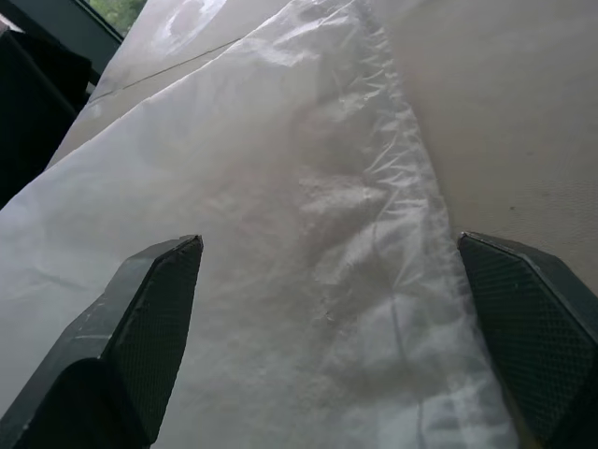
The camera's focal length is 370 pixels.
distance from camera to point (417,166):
4.5 inches
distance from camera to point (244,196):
5.6 inches
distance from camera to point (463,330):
3.5 inches
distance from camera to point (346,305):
4.2 inches
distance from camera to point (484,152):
4.2 inches
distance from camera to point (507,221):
3.8 inches
